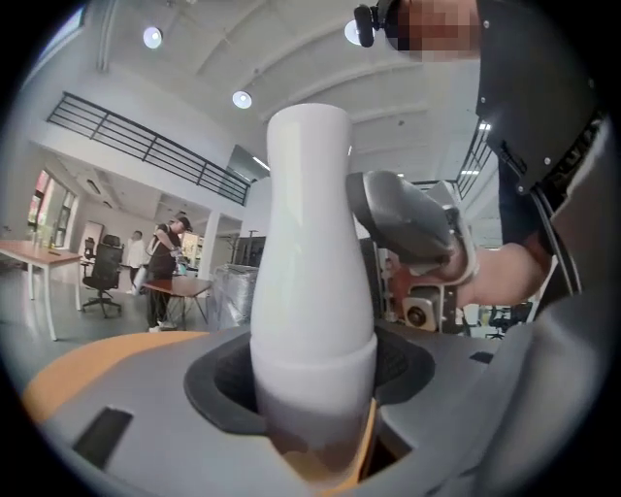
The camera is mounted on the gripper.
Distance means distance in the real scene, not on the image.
Tell me the distance between the point at (193, 129) and the point at (235, 249).
14.1 ft.
Report the point-to-point distance between the point at (197, 285) and the point at (215, 215).
10.7 ft.
In three-dimensional space, how far apart are the point at (222, 275) and the point at (409, 141)?
25.2 ft.
Who's farther from the camera here, the point at (193, 129) or the point at (409, 141)?
The point at (409, 141).
what depth is the point at (235, 249) at
12.8 ft.
What's the range from the camera to the point at (197, 285)?
5.9 ft.
Need to know the nearer one: the point at (222, 275) or the point at (212, 168).
The point at (222, 275).
From this vantage point, how far off is the point at (215, 215)?
14.0 ft.
